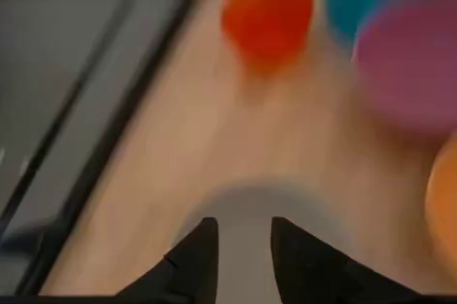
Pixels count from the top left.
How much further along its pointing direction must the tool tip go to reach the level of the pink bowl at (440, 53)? 26.5 cm
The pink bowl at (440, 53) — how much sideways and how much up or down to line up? 22.8 cm right; 6.7 cm up
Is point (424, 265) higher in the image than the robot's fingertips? no
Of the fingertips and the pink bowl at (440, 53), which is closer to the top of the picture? the pink bowl at (440, 53)
